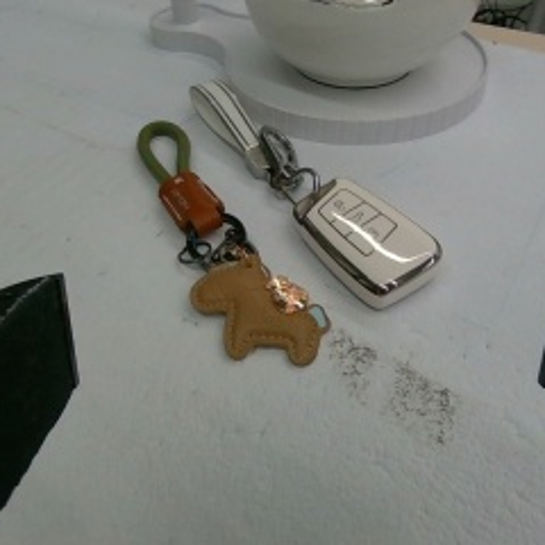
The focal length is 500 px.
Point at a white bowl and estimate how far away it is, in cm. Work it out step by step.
Pixel: (355, 42)
Edge pixels: (266, 43), (448, 43)
Apparent size = 448 − 266 = 182 px
True size ≈ 9.8 cm
Depth = focal length × true size ÷ apparent size = 500 × 9.8 ÷ 182 = 26.9 cm
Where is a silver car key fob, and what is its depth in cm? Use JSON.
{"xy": [380, 253], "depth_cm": 19.7}
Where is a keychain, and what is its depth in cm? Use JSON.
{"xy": [273, 319], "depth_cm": 18.8}
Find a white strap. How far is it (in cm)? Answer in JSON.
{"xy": [219, 107], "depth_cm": 28.0}
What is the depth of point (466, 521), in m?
0.142
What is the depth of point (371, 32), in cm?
24.3
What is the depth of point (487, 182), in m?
0.246
